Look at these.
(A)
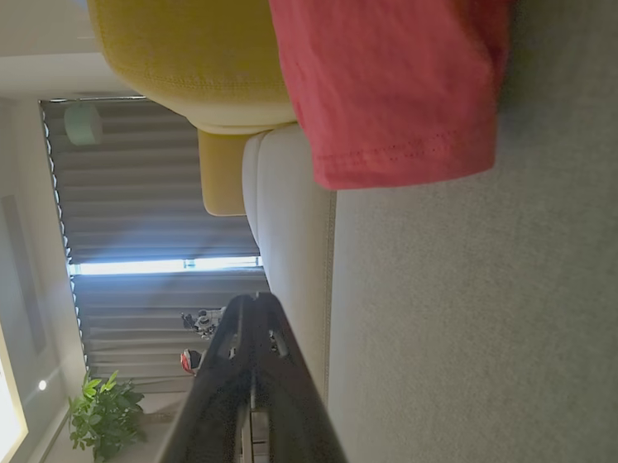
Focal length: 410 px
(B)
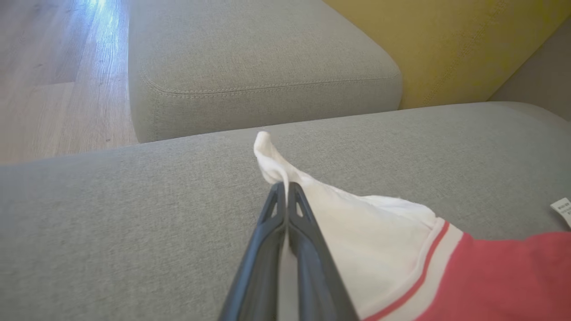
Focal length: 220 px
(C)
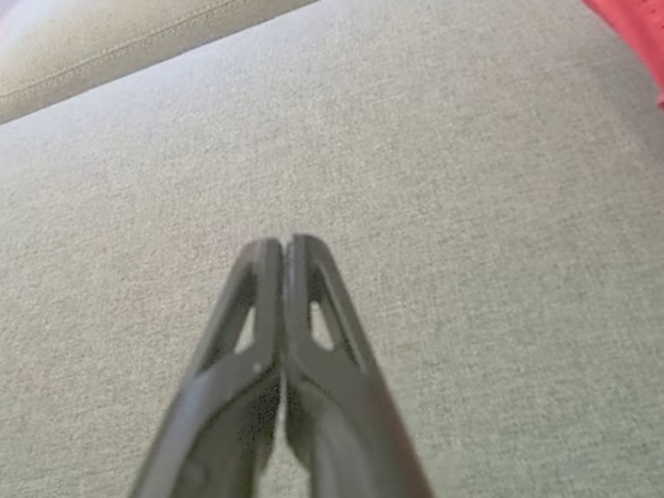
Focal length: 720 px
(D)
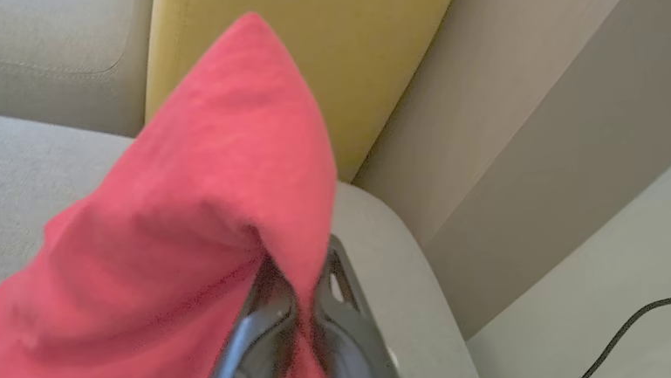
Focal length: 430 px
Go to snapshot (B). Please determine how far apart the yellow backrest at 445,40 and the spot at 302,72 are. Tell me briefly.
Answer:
About 0.33 meters, straight-line.
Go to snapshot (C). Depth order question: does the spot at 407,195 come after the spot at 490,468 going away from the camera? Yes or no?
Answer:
yes
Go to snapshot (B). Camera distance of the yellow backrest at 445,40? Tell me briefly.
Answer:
Somewhere near 0.45 meters.
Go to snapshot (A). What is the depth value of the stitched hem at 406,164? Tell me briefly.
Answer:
Around 0.18 meters.
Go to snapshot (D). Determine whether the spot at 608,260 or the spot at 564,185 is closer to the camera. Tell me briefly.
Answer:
The spot at 564,185, I think.
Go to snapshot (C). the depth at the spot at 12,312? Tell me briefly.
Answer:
0.32 meters from the camera.
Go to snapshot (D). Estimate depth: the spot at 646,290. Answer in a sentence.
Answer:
I'd estimate 0.55 meters.
